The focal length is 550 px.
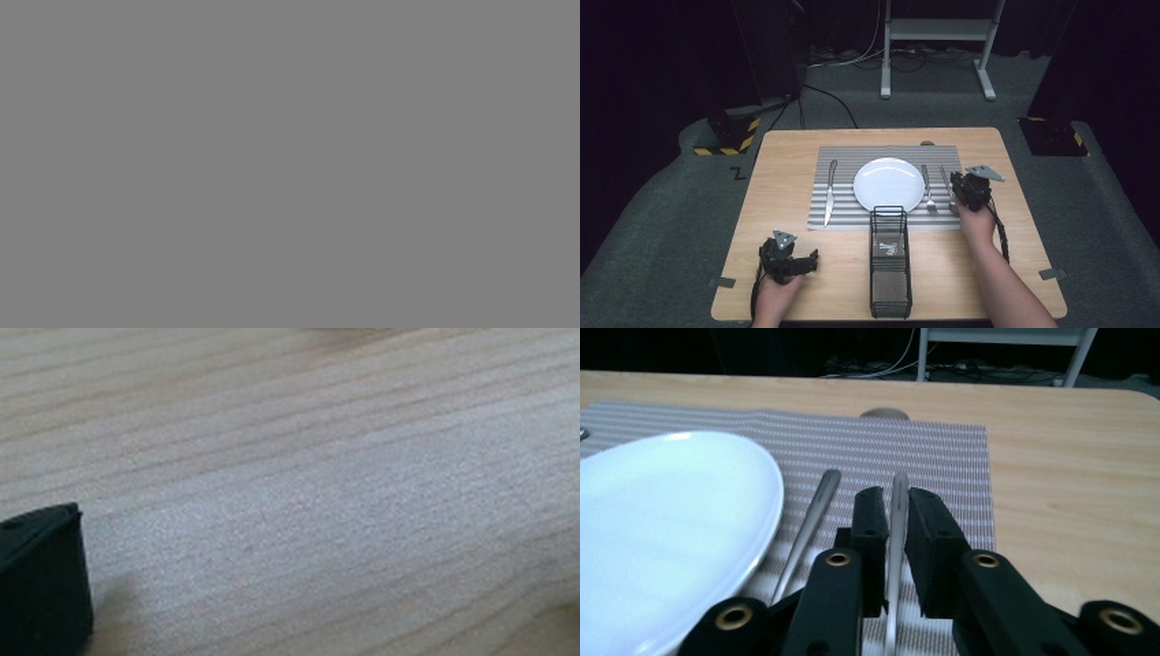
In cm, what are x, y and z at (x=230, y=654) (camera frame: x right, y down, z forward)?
(-1.0, 2.9, 9.6)

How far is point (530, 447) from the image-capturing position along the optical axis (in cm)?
11.5

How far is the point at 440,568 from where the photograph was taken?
0.338 ft

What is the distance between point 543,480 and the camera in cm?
11.1

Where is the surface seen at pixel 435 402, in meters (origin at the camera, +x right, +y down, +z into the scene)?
(0.032, -0.020, 0.120)

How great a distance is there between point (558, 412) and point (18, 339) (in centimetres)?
12.4

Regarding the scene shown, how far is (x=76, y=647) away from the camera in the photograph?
0.08m

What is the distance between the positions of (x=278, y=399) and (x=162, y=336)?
33 mm

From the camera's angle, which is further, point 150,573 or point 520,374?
point 520,374

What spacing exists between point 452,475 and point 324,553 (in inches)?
1.25

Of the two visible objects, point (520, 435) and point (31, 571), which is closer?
point (31, 571)

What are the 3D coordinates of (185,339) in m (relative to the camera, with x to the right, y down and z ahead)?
(-0.024, -0.036, 0.128)

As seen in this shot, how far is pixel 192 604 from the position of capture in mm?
100

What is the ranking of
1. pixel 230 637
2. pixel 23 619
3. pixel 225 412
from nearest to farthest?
pixel 23 619 → pixel 230 637 → pixel 225 412

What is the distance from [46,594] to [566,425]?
106mm

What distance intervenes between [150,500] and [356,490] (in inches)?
1.63

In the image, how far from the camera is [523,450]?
0.376 ft

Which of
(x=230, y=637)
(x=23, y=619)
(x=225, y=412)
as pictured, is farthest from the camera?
(x=225, y=412)

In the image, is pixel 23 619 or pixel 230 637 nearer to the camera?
pixel 23 619

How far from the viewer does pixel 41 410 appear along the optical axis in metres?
0.12

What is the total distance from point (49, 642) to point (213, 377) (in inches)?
2.70

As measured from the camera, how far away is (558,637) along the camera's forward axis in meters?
0.10

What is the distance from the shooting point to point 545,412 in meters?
0.12
